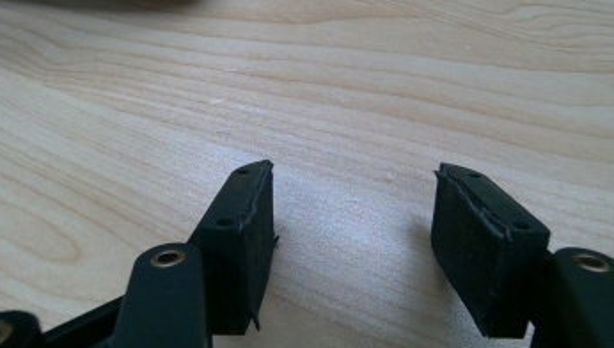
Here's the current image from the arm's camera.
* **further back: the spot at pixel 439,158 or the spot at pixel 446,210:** spot at pixel 439,158
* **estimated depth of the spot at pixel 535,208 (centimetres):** 11.1
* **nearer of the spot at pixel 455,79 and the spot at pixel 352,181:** spot at pixel 352,181
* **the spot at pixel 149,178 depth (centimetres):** 12.0
